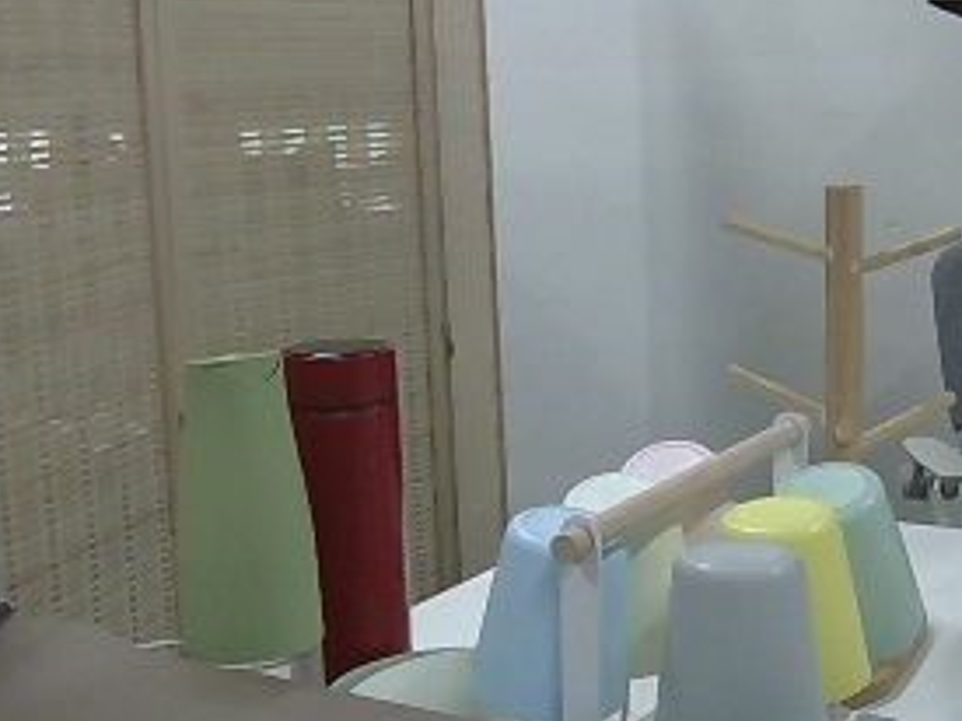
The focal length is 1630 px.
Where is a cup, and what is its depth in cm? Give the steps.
Pixel: (743, 687)
Opposite edges: (666, 656), (813, 656)
Size in the image = 813 − 666 = 147 px
True size ≈ 6.2 cm
Distance from the camera = focal length × true size / size in the image = 1630 × 6.2 / 147 = 68.7 cm
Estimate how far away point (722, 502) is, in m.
0.804
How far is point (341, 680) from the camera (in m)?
0.861
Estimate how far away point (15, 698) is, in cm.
71.7
